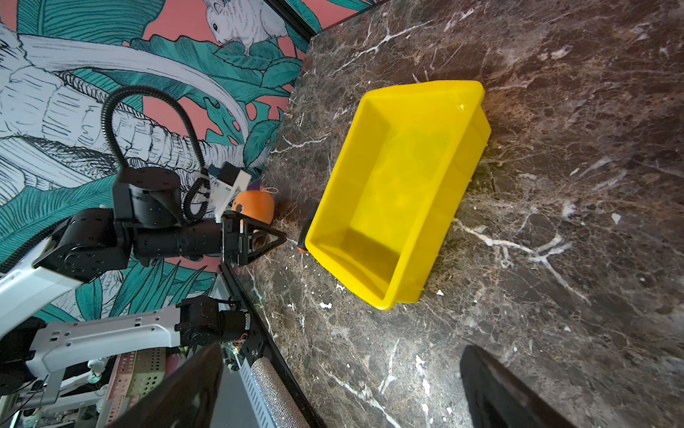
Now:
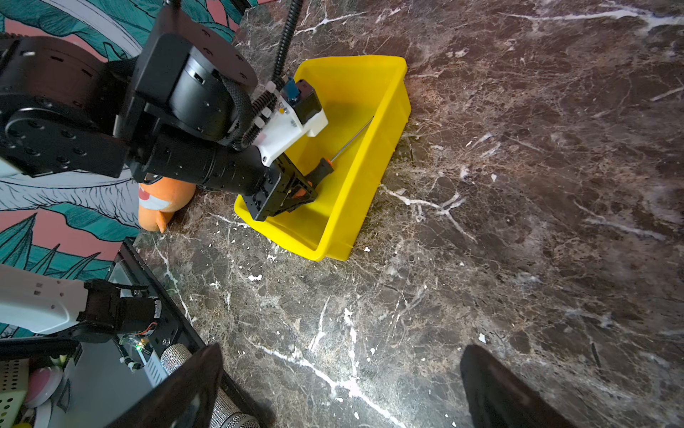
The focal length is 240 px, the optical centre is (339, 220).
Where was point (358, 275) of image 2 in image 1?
[430, 321]
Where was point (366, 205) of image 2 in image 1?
[438, 243]
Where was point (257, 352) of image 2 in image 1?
[329, 380]
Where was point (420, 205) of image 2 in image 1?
[506, 248]
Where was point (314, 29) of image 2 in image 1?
[376, 48]
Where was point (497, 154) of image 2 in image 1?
[621, 186]
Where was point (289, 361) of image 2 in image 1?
[359, 397]
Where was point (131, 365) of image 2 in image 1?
[230, 366]
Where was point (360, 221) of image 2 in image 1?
[431, 261]
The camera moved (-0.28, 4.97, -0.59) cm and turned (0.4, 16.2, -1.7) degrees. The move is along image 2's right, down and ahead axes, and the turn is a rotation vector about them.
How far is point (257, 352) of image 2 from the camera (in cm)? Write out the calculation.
Match in image 1: (329, 380)
Lens distortion: small, but non-square pixels can throw off triangulation
Estimated depth ≈ 35.7 cm
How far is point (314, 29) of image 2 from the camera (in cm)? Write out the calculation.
Match in image 1: (376, 48)
Lens distortion: small, but non-square pixels can throw off triangulation
Estimated depth ≈ 50.5 cm
